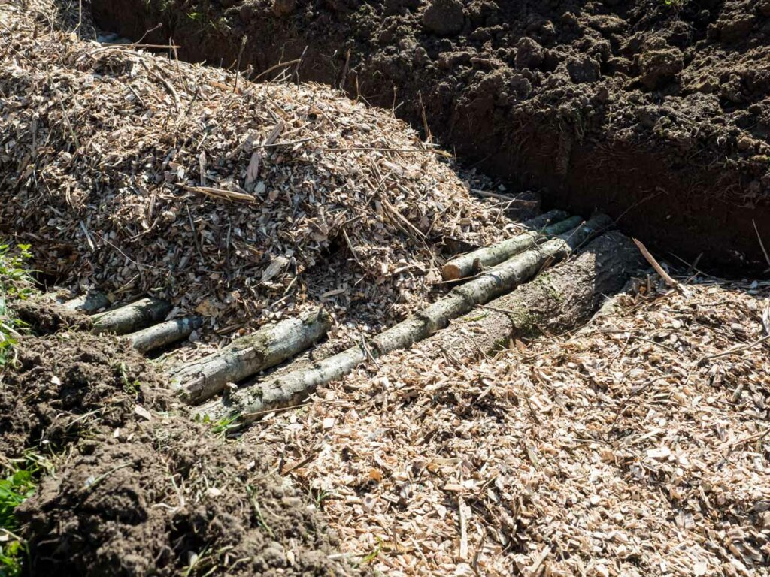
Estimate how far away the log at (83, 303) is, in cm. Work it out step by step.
Edges: (67, 310), (107, 295)
Actual span ≈ 25.9 cm
Span in the image = √((107 - 67)² + (310 - 295)²) = 43 px
Focal length ≈ 720 px
Depth = focal length · actual span / span in the image = 720 · 25.9 / 43 = 433.7 cm
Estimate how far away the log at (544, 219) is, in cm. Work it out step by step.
Edges: (524, 228), (566, 212)
Actual span ≈ 35.8 cm
Span in the image = √((566 - 524)² + (228 - 212)²) = 45 px
Depth = focal length · actual span / span in the image = 720 · 35.8 / 45 = 572.8 cm
